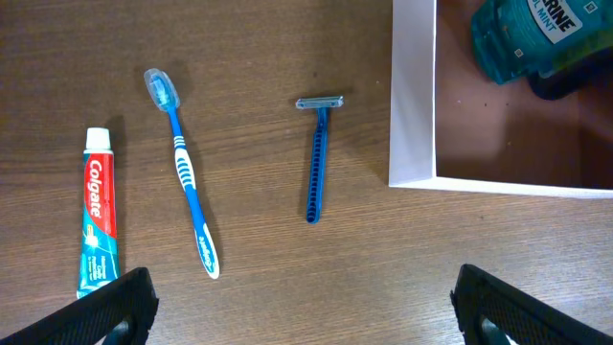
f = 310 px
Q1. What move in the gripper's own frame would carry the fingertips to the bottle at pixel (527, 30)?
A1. right by 17.5 centimeters, up by 6.7 centimeters, forward by 19.8 centimeters

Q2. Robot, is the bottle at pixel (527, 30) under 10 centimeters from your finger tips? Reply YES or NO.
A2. NO

